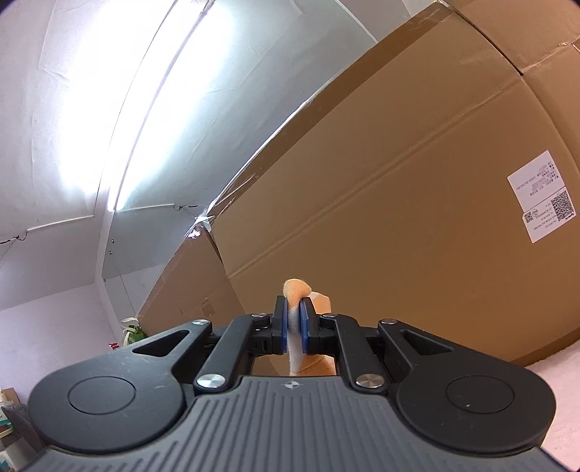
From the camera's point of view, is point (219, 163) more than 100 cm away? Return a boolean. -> True
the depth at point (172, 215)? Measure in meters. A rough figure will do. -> 1.88 m or so.
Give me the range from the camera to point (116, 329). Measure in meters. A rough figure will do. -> Looks like 1.80 m.
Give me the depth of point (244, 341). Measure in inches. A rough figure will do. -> Looks like 3 in.
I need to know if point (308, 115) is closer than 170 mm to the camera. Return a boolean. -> False
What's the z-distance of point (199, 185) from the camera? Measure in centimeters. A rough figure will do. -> Somewhere near 177 cm.
